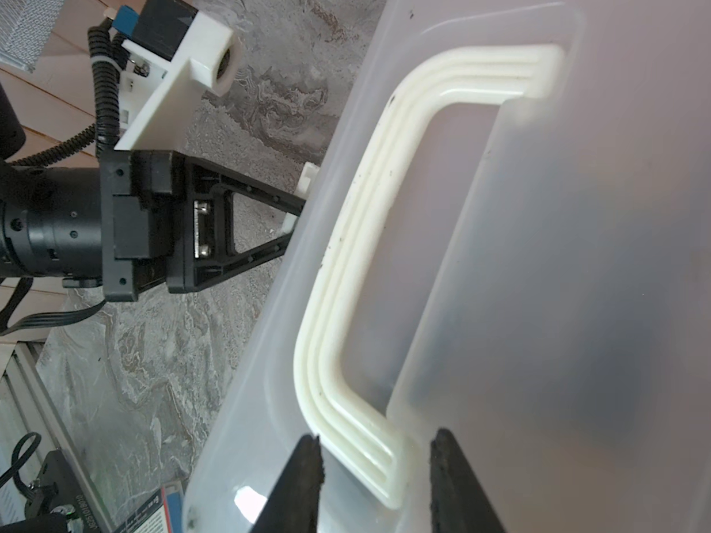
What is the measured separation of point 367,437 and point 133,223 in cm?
13.2

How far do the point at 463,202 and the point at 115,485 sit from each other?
43.3 centimetres

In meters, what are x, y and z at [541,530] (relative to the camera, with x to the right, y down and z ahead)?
(0.049, 0.064, 0.104)

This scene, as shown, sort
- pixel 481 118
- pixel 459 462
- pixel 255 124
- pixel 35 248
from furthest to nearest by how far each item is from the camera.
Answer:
pixel 255 124 > pixel 35 248 > pixel 481 118 > pixel 459 462

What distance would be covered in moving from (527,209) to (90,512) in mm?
485

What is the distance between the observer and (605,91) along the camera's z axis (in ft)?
0.33

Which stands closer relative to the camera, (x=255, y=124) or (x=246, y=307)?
(x=246, y=307)

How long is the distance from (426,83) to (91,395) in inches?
19.30

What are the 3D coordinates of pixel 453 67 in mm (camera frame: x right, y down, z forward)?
(32, -61, 120)

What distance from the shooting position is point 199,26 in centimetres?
19.6

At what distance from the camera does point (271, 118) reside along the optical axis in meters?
0.38

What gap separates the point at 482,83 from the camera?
11.5 centimetres

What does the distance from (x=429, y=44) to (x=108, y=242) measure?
15.6 centimetres

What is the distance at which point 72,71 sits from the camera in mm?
520

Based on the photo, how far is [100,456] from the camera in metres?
0.41

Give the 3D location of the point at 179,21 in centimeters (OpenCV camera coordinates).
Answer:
(-9.1, -11.9, 19.4)

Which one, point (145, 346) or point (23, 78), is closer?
point (145, 346)

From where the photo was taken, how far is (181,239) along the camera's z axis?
0.19 m

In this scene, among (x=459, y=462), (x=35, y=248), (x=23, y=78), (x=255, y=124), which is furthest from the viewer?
(x=23, y=78)

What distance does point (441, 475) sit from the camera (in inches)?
3.17

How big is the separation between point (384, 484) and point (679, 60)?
131 millimetres

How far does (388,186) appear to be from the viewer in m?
0.12

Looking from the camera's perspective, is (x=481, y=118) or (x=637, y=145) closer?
(x=637, y=145)
